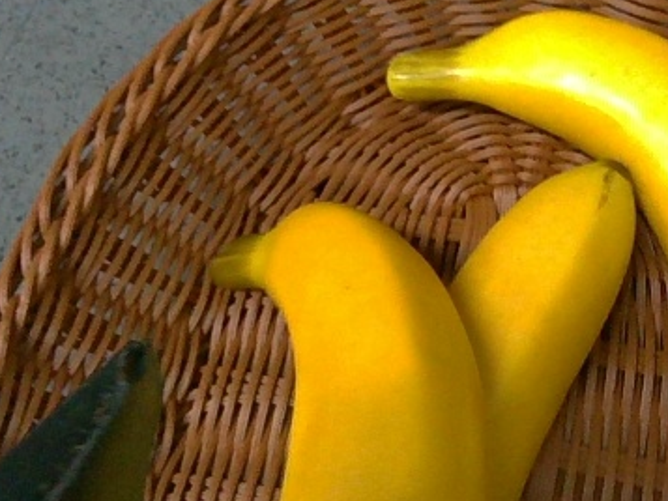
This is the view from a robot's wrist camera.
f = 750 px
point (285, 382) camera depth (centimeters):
22.9
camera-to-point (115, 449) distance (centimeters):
8.4
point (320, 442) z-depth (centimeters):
16.2
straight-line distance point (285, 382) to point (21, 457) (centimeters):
15.5
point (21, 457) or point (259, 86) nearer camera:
point (21, 457)
